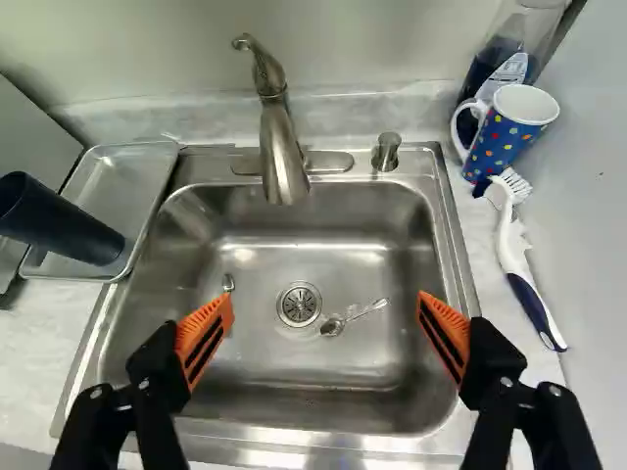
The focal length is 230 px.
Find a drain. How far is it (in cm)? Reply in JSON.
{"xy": [299, 304], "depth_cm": 59.3}
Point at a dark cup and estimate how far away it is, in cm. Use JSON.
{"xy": [69, 234], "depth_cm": 35.0}
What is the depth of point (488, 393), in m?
0.100
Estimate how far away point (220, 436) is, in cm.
31.0
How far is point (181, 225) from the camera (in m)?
0.525
